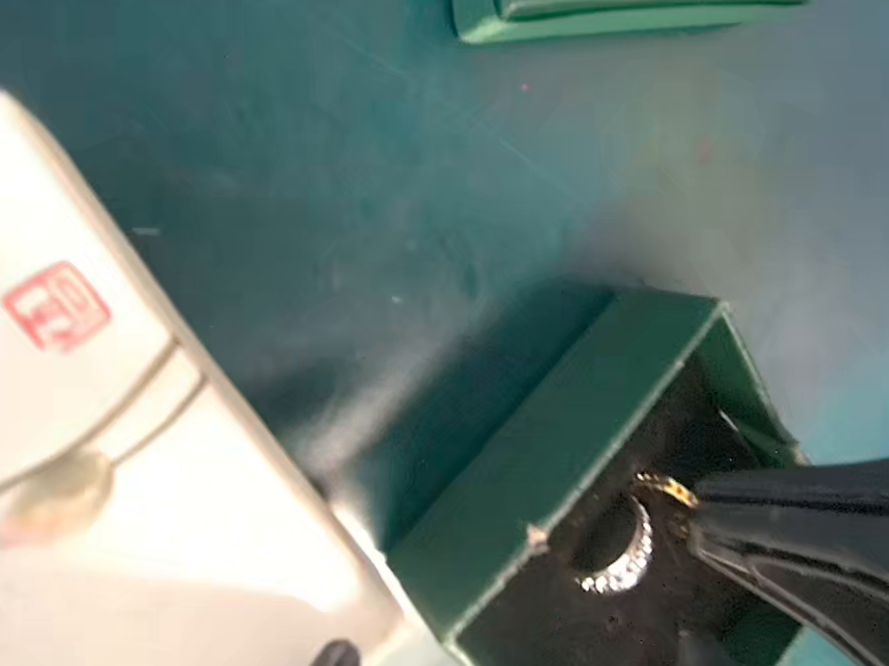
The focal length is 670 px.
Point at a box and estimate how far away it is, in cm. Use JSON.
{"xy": [487, 534], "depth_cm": 12.8}
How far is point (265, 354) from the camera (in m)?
0.12
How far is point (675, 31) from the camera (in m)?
0.16
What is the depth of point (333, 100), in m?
0.12
